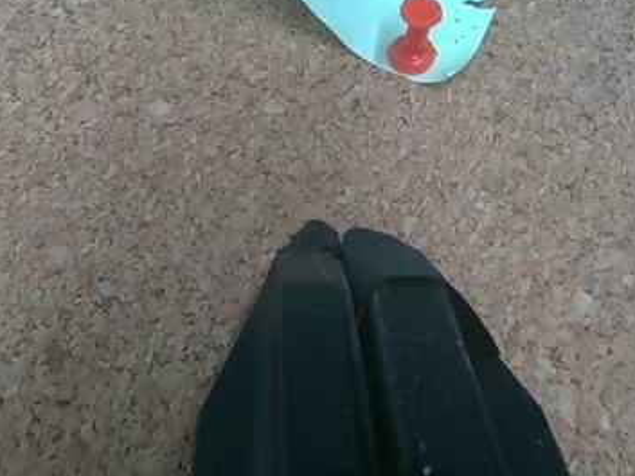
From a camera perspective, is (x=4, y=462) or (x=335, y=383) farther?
(x=4, y=462)

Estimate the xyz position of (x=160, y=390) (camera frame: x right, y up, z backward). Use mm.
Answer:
(-21, -20, -96)

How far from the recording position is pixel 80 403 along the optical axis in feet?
0.308

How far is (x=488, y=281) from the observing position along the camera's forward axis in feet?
0.355

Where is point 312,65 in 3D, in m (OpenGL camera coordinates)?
(-0.001, 0.030, -0.123)

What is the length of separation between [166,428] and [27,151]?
0.049 meters

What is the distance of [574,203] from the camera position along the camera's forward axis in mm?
116

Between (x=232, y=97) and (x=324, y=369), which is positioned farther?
(x=232, y=97)

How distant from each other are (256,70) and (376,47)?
2.2 cm

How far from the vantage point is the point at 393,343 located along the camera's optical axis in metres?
0.070

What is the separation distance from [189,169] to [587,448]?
0.069m

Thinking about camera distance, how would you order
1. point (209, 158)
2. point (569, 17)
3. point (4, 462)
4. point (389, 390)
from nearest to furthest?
1. point (389, 390)
2. point (4, 462)
3. point (209, 158)
4. point (569, 17)

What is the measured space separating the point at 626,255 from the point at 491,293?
0.077 feet

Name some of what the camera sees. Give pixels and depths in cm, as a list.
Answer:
- red pushpin (414, 42): 12.1 cm

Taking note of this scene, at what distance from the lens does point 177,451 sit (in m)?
0.093

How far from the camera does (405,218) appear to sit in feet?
0.366

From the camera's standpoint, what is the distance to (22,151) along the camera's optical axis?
109 millimetres

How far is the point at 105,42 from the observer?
120 millimetres
